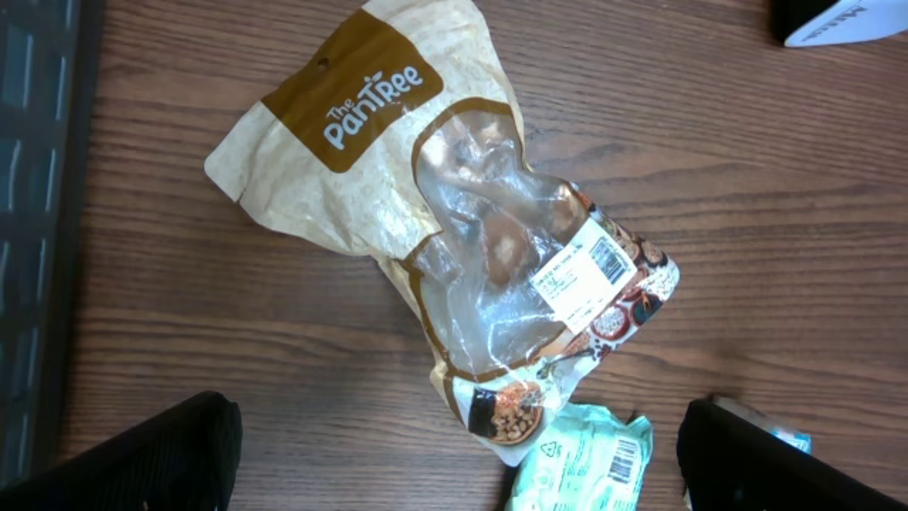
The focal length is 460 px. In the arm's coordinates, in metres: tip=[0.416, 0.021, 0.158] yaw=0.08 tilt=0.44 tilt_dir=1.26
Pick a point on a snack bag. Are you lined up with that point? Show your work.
Snack bag: at (366, 162)
Where the gripper would land: (401, 301)
Error right in the image ≈ -0.019 m
Error up in the image ≈ 0.069 m
Image right, in the arm's axes = (cos(yaw), sin(yaw)) = (cos(0.08), sin(0.08)) = (0.997, 0.080)
Image up, in the arm's axes = (-sin(yaw), cos(yaw)) = (-0.080, 0.997)
Move = error right · image right + error up · image up = -0.019 · (0.997, 0.080) + 0.069 · (-0.080, 0.997) = (-0.024, 0.067) m
New position = tip + move = (0.416, 0.021) + (-0.024, 0.067) = (0.392, 0.088) m
Distance to move = √((-0.024)² + 0.067²) = 0.071 m
Lined up (within 0.02 m)? 0.071 ≥ 0.02, so no
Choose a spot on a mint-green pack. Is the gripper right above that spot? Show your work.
Mint-green pack: at (588, 459)
Where the gripper would land: (401, 301)
Error right in the image ≈ 0.103 m
Error up in the image ≈ -0.089 m
Image right, in the arm's axes = (cos(yaw), sin(yaw)) = (cos(0.08), sin(0.08)) = (0.997, 0.080)
Image up, in the arm's axes = (-sin(yaw), cos(yaw)) = (-0.080, 0.997)
Move = error right · image right + error up · image up = 0.103 · (0.997, 0.080) + (-0.089) · (-0.080, 0.997) = (0.110, -0.080) m
New position = tip + move = (0.416, 0.021) + (0.110, -0.080) = (0.526, -0.059) m
Distance to move = √(0.110² + (-0.080)²) = 0.136 m
Lined up (within 0.02 m)? 0.136 ≥ 0.02, so no
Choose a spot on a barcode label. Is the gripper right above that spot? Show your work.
Barcode label: at (626, 453)
Where the gripper would land: (401, 301)
Error right in the image ≈ 0.127 m
Error up in the image ≈ -0.087 m
Image right, in the arm's axes = (cos(yaw), sin(yaw)) = (cos(0.08), sin(0.08)) = (0.997, 0.080)
Image up, in the arm's axes = (-sin(yaw), cos(yaw)) = (-0.080, 0.997)
Move = error right · image right + error up · image up = 0.127 · (0.997, 0.080) + (-0.087) · (-0.080, 0.997) = (0.134, -0.077) m
New position = tip + move = (0.416, 0.021) + (0.134, -0.077) = (0.550, -0.056) m
Distance to move = √(0.134² + (-0.077)²) = 0.155 m
Lined up (within 0.02 m)? 0.155 ≥ 0.02, so no
